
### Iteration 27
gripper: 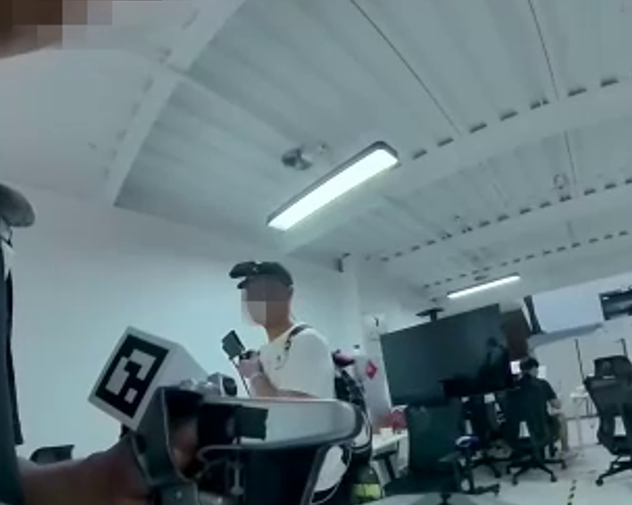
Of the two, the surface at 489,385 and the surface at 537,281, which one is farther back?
the surface at 537,281

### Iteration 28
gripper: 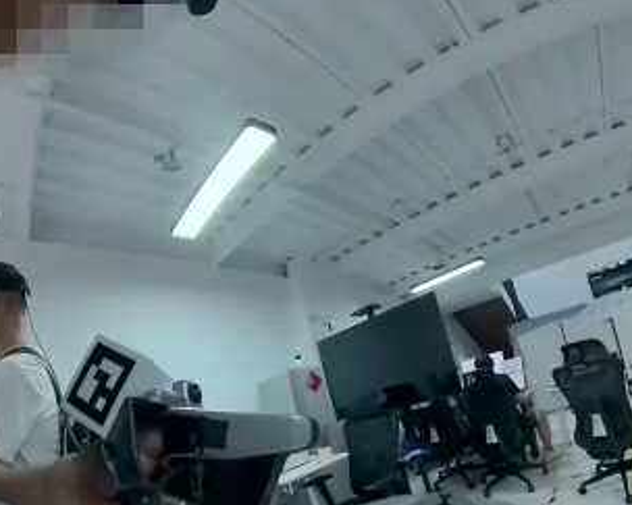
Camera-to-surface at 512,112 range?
approximately 2.06 meters
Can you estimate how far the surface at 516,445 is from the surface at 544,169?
approximately 2.55 meters
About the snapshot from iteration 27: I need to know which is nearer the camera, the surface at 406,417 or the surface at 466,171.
the surface at 406,417
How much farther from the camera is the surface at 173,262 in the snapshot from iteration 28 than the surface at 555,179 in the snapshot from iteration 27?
0.75 meters
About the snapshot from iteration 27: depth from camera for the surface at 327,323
approximately 3.66 meters
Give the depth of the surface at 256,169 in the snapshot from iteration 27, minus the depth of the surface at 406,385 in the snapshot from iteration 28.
0.75 meters
